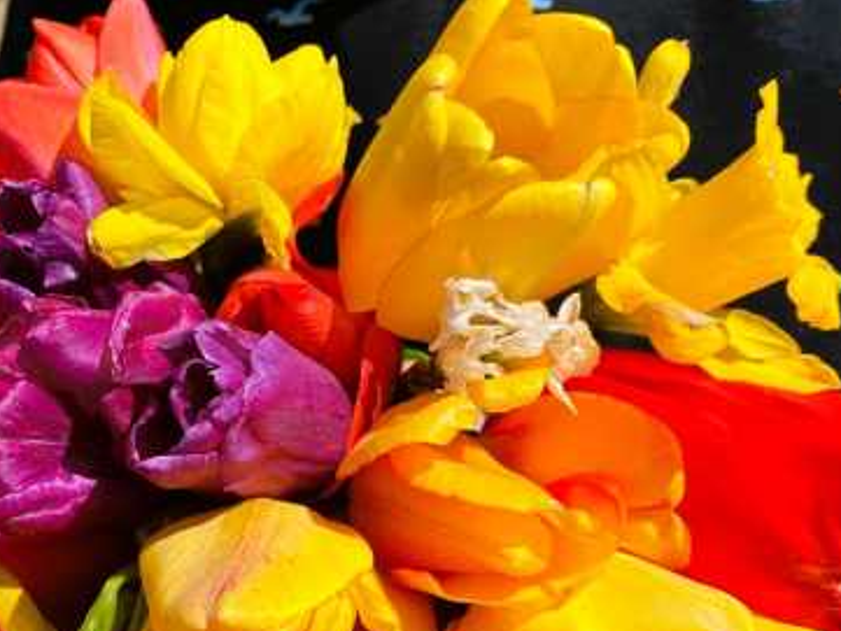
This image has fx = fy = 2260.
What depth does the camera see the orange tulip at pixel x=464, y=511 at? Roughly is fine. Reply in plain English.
The depth is 44 centimetres.
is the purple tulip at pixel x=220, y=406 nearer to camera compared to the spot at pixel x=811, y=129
Yes.
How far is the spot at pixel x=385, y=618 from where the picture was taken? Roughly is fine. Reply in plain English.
Looks like 44 centimetres.
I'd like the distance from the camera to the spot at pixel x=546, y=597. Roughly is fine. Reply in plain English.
The spot at pixel x=546, y=597 sits about 44 centimetres away.
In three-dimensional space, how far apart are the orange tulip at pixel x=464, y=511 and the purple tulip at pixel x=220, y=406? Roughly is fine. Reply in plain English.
That's roughly 5 centimetres.
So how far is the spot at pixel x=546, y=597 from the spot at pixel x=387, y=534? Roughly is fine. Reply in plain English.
About 3 centimetres apart.
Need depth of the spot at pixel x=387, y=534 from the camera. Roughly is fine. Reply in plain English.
45 centimetres or so.
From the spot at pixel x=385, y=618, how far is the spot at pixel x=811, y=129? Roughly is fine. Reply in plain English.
That's roughly 20 centimetres.
